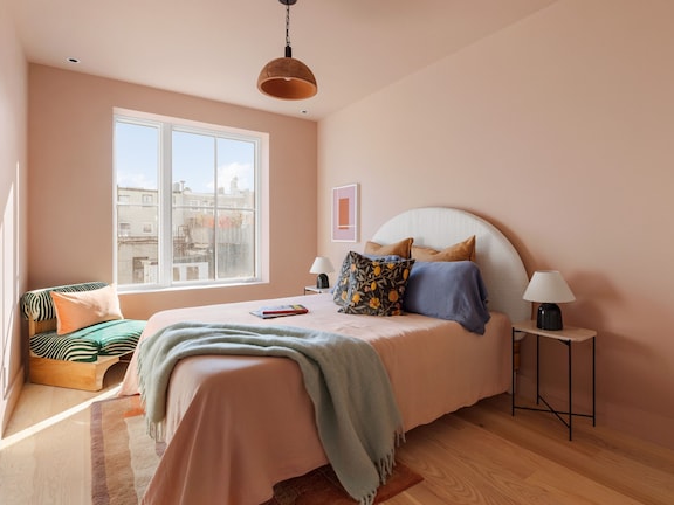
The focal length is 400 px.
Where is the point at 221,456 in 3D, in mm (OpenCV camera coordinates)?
(-429, 759, 1483)

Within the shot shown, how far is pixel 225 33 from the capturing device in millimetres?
2848

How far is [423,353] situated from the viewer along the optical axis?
2.20 meters

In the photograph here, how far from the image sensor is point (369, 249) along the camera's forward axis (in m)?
3.53

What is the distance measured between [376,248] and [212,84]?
85.9 inches

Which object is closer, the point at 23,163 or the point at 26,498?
the point at 26,498

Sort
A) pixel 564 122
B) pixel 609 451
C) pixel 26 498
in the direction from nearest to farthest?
pixel 26 498 < pixel 609 451 < pixel 564 122

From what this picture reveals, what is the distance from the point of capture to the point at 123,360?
3232 millimetres

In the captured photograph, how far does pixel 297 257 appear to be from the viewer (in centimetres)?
482

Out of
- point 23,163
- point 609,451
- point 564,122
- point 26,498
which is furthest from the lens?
point 23,163

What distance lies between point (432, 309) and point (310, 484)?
126 cm

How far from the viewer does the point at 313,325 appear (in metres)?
2.35

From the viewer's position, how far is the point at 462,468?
1.97 m

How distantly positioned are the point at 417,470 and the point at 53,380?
276 cm

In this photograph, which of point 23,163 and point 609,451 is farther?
point 23,163

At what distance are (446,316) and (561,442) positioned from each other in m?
0.90

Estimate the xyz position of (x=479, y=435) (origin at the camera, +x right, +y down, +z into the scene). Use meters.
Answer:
(0.81, 1.05, 2.30)

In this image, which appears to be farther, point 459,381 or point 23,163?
point 23,163

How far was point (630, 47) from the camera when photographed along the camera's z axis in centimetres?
225

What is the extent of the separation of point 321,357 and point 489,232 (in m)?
1.68

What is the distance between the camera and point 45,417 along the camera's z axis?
8.21ft

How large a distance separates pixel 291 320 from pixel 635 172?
2.14m

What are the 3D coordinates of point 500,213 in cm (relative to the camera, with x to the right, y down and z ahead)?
(118, -28, 291)
